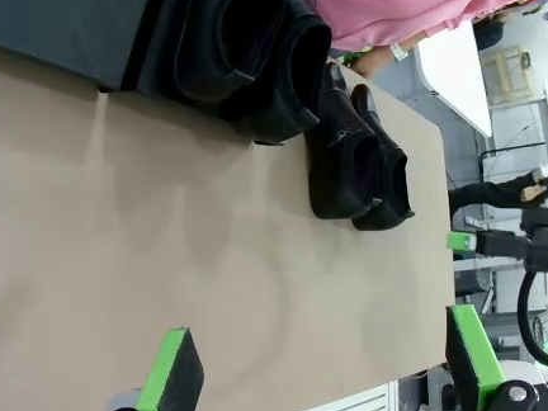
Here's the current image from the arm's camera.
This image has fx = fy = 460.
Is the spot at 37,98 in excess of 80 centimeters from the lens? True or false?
False

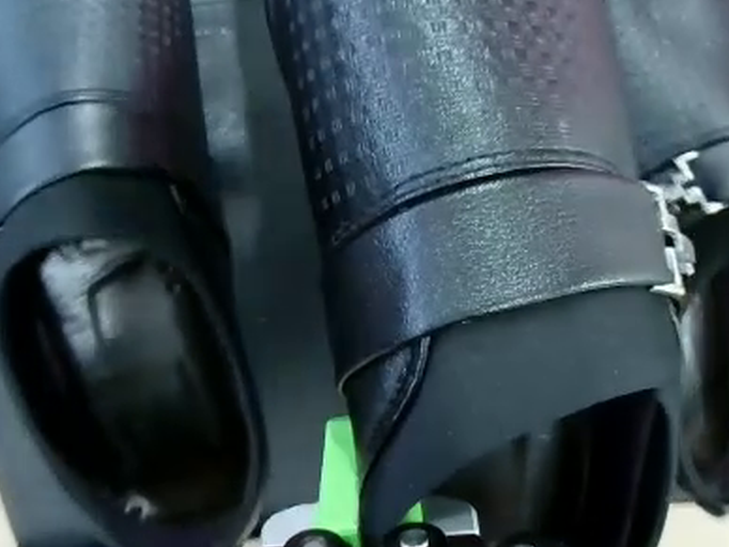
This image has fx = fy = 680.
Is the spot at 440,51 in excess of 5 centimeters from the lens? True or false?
True

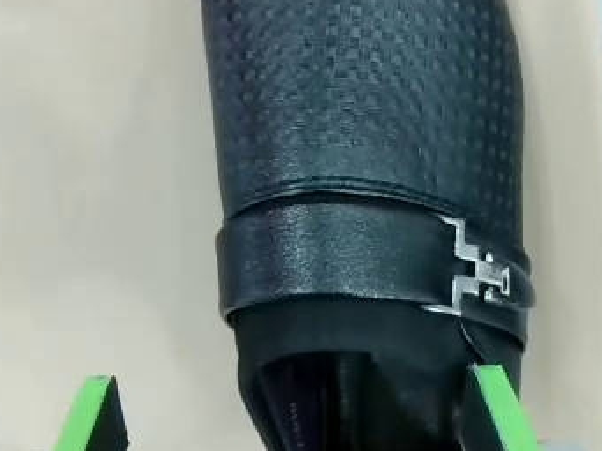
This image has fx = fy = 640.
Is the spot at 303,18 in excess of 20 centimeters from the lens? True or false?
False

